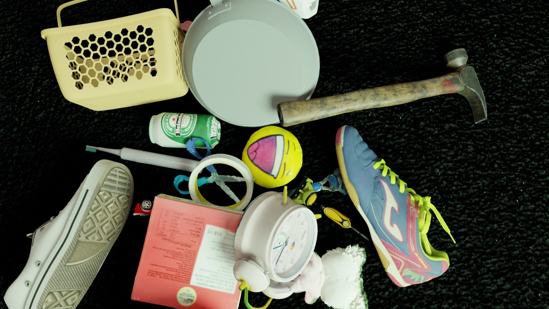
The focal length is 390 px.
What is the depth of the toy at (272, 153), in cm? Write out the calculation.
Edge pixels: (272, 125), (272, 188)
Real size across the view ≈ 9.5 cm
Size in the image = 188 - 125 = 63 px
Distance from the camera = focal length * real size / size in the image = 390 * 9.5 / 63 = 58.8 cm
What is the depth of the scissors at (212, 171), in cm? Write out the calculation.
Edge pixels: (174, 185), (240, 199)
Real size across the view ≈ 10.1 cm
Size in the image = sqrt((240 - 174)^2 + (199 - 185)^2) = 67 px
Distance from the camera = focal length * real size / size in the image = 390 * 10.1 / 67 = 58.8 cm
